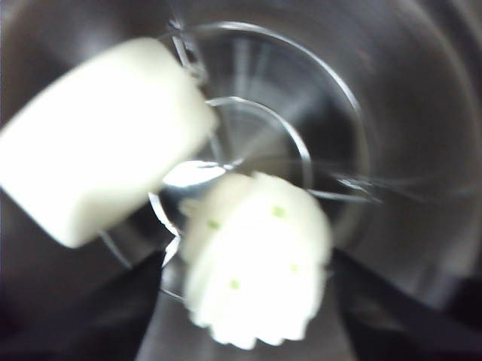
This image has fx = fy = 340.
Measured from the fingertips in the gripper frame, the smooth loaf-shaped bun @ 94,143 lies 41 millimeters left, 49 millimeters up and 18 millimeters back.
